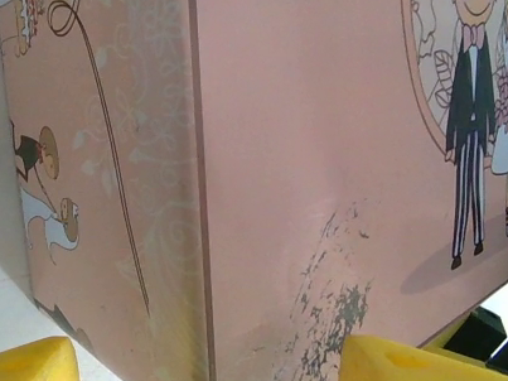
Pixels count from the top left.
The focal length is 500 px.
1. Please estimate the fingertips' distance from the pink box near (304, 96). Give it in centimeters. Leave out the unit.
5.2
